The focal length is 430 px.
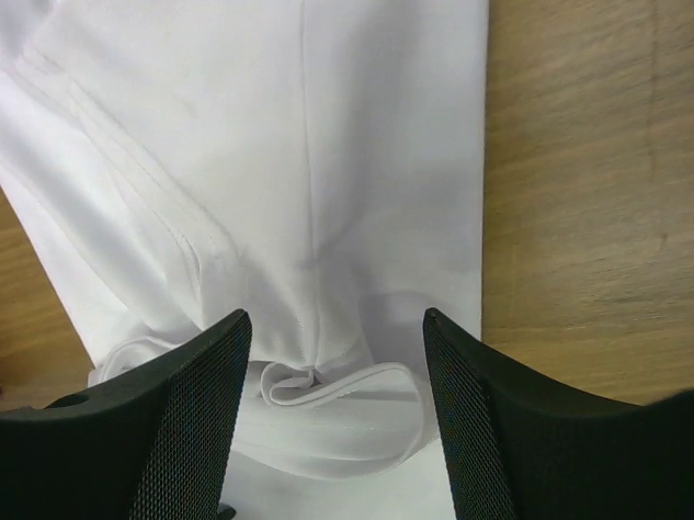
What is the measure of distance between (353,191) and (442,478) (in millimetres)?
160

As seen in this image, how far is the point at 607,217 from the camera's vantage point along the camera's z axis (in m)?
0.153

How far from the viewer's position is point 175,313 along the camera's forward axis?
216 millimetres

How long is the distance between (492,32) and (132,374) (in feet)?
0.477

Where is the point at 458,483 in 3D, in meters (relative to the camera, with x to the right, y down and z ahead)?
(0.028, 0.055, 0.105)

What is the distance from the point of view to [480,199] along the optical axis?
16.2 centimetres

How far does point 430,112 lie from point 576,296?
0.301 feet

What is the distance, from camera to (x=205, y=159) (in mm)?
185

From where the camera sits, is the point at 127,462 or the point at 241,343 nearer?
the point at 127,462

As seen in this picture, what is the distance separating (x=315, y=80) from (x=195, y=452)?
4.83 inches

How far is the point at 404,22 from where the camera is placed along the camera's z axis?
138 mm

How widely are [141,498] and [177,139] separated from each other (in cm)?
14.9

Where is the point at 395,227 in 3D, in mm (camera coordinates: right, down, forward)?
(19, -13, 173)

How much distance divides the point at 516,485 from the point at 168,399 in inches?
2.58

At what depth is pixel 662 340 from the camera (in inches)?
6.50

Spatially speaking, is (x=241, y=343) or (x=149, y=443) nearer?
(x=149, y=443)

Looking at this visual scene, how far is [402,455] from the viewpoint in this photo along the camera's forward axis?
0.199m

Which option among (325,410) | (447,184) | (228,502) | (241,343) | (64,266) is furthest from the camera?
(228,502)

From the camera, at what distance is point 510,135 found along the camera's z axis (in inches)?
5.95

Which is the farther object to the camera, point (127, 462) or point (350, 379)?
point (350, 379)

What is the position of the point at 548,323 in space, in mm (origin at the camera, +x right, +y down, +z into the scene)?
(83, 26, 175)

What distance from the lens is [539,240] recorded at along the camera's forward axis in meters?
0.163

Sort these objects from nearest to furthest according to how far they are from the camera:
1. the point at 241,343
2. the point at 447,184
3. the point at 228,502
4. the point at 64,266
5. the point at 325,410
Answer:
the point at 241,343
the point at 447,184
the point at 325,410
the point at 64,266
the point at 228,502
